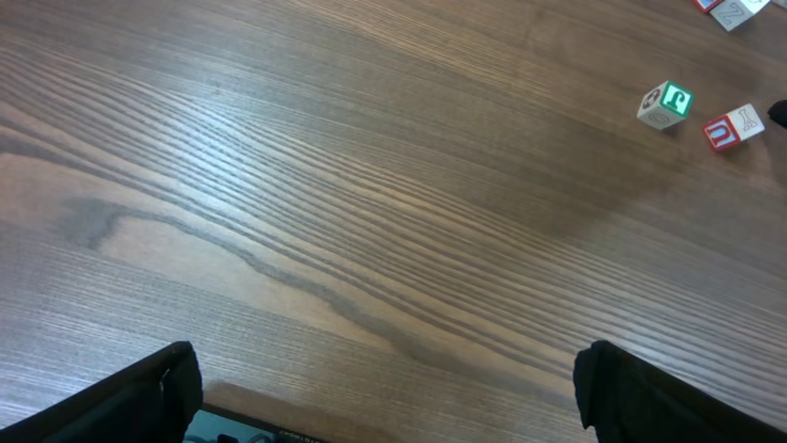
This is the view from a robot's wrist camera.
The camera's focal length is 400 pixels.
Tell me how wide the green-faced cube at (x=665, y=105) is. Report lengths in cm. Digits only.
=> 4.1
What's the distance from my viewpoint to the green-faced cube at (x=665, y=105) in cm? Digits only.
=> 37.4
